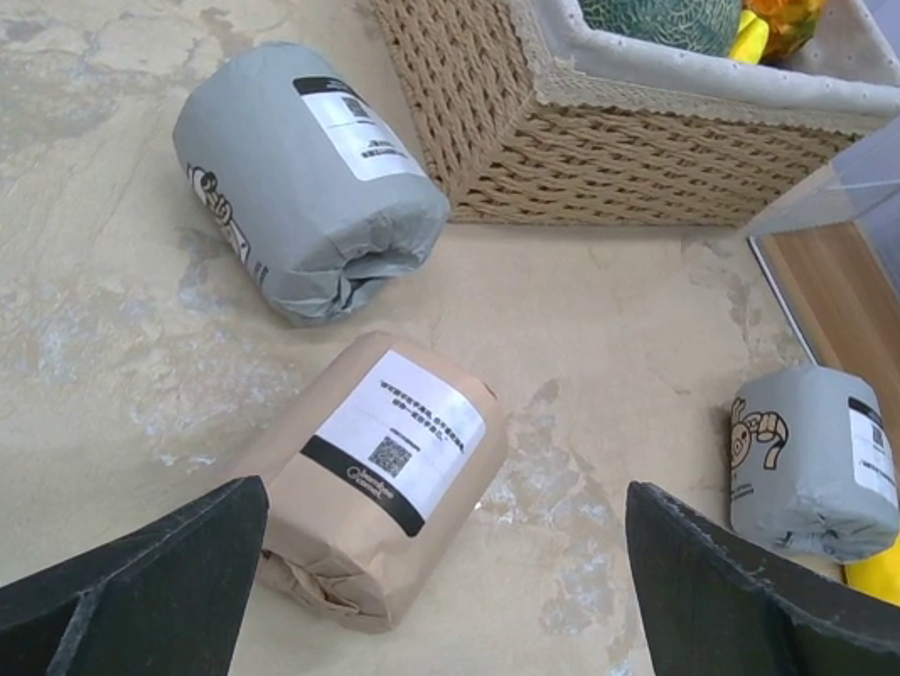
Input: camera fixed. does the green fruit near (691, 14) move left or right to get centred horizontally?
Output: Left
Input: If you use the tan roll near (385, 456) as a reference, is the green fruit near (691, 14) on the left or the right in the photo?
Output: Right
Input: in this photo, which way does the grey roll near (327, 211) have to slide to end up at the green fruit near (691, 14): right or left?
Output: Right
Input: Is the width of the tan roll near (385, 456) larger than 64 mm?
Output: Yes
Input: To reach the grey roll near (327, 211), which vertical direction in the picture must the tan roll near (385, 456) travel?
Output: Up
